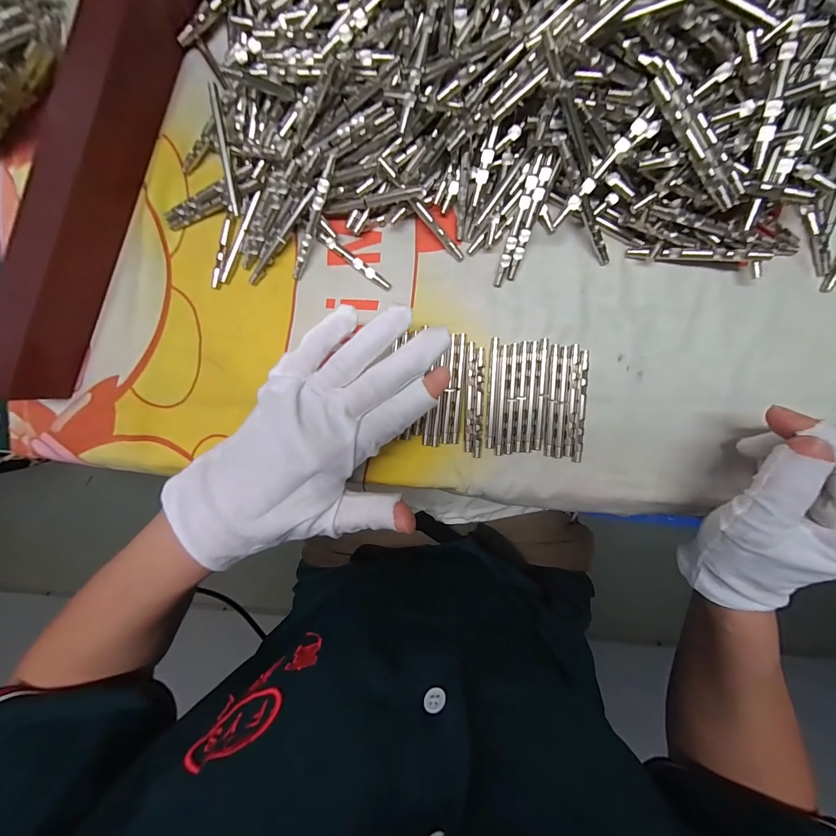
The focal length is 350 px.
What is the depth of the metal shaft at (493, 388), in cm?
22.1
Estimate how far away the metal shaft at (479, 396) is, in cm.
22.3
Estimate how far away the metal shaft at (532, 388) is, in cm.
21.7
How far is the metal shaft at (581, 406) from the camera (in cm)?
21.7
